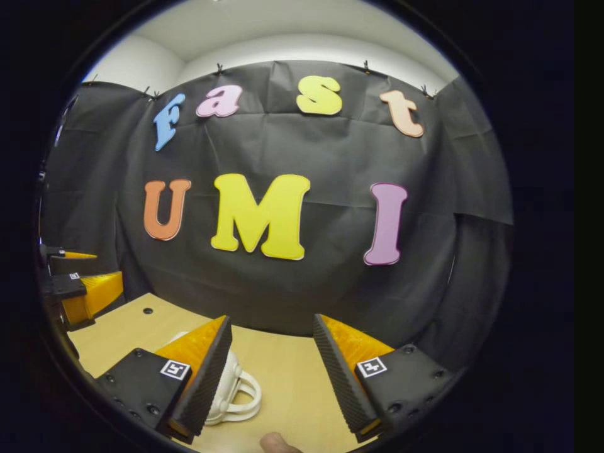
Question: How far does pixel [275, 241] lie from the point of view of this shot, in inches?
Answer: 28

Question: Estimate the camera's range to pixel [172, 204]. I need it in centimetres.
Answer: 68

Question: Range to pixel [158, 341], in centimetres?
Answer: 47

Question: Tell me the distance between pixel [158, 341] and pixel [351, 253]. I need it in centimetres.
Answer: 76

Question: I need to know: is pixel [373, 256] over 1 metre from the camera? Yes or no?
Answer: No

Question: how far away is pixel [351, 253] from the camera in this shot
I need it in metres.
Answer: 0.68

